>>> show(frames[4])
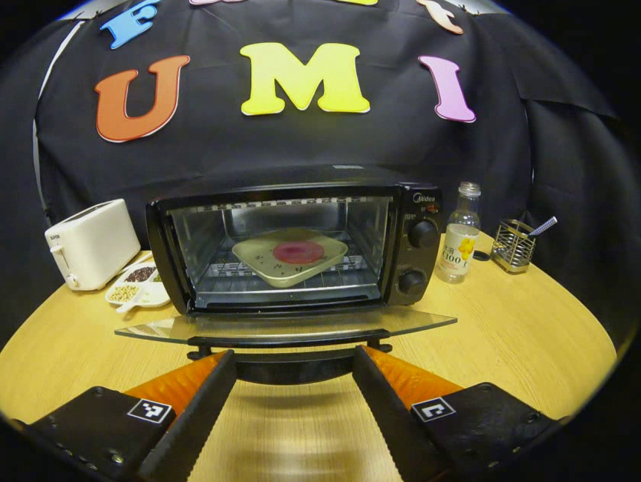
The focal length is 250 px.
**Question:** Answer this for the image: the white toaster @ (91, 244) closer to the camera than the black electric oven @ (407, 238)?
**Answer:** no

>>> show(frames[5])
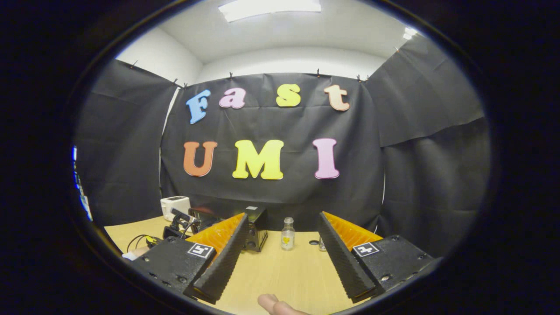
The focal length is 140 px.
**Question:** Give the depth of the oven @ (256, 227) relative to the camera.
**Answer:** approx. 49.1 centimeters

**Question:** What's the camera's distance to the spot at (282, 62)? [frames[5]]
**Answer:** approx. 120.3 centimeters

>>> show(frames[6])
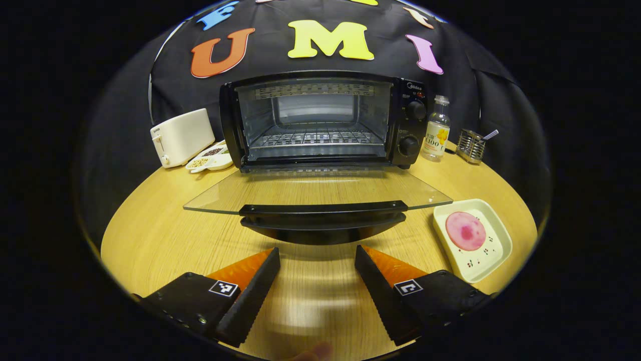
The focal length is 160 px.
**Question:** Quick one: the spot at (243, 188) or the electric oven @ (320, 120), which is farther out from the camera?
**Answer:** the electric oven @ (320, 120)

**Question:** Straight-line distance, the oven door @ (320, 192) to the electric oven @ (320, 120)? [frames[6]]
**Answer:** approx. 28.9 centimeters

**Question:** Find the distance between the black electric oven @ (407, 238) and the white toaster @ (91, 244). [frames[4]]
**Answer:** approx. 50.7 centimeters

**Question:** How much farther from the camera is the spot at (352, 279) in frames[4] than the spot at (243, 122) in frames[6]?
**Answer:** 8.8 centimeters

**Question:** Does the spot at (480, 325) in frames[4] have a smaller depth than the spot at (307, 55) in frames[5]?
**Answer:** yes

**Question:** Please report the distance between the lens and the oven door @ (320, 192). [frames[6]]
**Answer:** approx. 22.8 centimeters

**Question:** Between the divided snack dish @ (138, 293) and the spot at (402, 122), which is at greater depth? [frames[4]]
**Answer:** the spot at (402, 122)

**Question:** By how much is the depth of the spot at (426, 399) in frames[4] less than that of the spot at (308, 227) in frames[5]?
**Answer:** 74.2 centimeters

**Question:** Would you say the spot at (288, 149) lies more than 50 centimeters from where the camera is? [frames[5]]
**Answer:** yes

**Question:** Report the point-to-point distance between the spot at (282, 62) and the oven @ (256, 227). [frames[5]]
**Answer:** approx. 170.2 centimeters

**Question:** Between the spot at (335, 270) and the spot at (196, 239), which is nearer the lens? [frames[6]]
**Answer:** the spot at (335, 270)

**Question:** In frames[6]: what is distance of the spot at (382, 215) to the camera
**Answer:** approx. 11.3 centimeters

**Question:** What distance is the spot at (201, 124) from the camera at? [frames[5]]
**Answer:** approx. 100.5 centimeters

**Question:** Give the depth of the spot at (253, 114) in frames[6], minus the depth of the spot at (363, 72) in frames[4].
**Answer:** -23.1 centimeters

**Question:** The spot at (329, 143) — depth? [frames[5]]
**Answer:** approx. 90.9 centimeters

